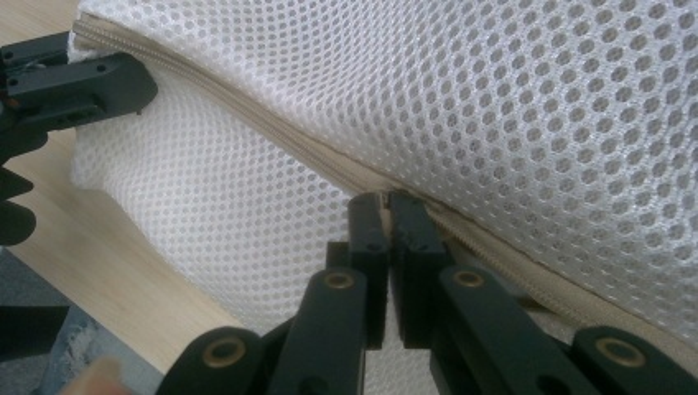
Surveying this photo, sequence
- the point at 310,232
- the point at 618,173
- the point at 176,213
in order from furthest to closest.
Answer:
1. the point at 176,213
2. the point at 310,232
3. the point at 618,173

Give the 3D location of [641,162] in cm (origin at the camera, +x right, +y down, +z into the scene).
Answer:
(6.9, -0.8, 8.4)

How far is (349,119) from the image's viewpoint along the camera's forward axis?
10.8cm

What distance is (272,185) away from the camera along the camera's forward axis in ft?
0.399

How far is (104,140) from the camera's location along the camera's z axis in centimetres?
15.6

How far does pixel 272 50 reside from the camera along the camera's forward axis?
0.135 meters

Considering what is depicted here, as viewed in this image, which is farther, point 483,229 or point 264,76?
point 264,76

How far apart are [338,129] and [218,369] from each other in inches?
3.04

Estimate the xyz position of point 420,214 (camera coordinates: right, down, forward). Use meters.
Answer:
(0.017, 0.004, 0.086)

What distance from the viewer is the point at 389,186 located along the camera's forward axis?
0.320ft

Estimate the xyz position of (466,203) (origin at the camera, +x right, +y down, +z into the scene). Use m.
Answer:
(0.030, 0.002, 0.091)

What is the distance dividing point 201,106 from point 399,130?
88mm

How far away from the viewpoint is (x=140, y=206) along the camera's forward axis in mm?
150

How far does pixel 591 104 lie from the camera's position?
85 millimetres

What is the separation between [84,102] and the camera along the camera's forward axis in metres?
0.136

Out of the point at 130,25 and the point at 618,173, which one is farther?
the point at 130,25

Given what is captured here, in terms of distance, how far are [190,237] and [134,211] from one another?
32 millimetres

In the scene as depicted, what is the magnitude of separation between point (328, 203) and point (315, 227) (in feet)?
0.034

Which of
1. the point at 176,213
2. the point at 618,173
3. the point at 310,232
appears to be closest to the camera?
the point at 618,173

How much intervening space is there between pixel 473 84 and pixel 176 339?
20.7 cm

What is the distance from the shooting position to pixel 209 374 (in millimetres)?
51

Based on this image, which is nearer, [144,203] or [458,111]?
[458,111]
